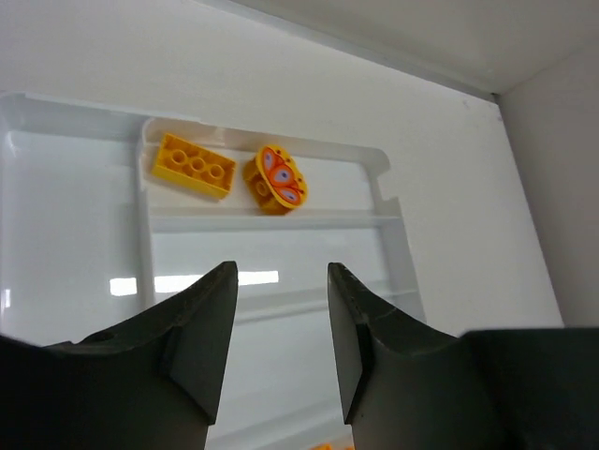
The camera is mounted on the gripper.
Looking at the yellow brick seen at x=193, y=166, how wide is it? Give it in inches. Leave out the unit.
1.4
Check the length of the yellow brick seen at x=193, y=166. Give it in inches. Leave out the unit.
2.5
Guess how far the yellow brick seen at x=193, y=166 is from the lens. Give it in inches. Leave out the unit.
12.1
